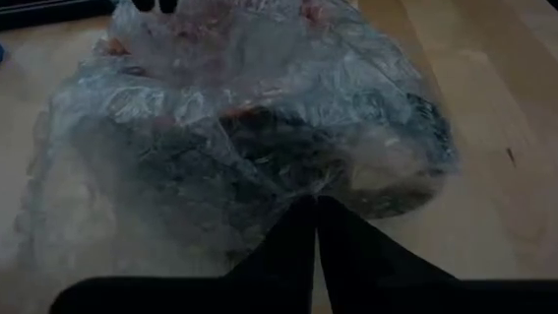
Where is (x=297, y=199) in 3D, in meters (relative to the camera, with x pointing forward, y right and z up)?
(0.100, 0.006, -0.013)

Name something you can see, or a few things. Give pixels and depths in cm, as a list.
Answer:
- dark mug (291, 157): 9.5 cm

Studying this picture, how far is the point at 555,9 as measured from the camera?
0.882ft

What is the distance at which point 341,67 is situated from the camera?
0.332ft

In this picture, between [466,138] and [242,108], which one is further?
[466,138]

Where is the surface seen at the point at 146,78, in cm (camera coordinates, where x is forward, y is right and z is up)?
(10.8, -4.5, 2.7)

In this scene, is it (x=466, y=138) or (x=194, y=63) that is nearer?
(x=194, y=63)

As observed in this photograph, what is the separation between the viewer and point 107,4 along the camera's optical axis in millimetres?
380

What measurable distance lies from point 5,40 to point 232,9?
43.4 centimetres

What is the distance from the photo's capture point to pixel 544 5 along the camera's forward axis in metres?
0.274

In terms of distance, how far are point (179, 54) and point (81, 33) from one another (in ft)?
1.128

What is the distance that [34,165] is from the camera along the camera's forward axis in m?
0.247

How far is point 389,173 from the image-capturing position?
100 millimetres

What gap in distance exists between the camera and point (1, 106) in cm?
30.6

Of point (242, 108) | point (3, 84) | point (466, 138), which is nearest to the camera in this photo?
point (242, 108)

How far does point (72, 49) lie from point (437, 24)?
14.88 inches

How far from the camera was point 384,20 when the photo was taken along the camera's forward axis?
29.5 cm

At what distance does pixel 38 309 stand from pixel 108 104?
5.76 inches
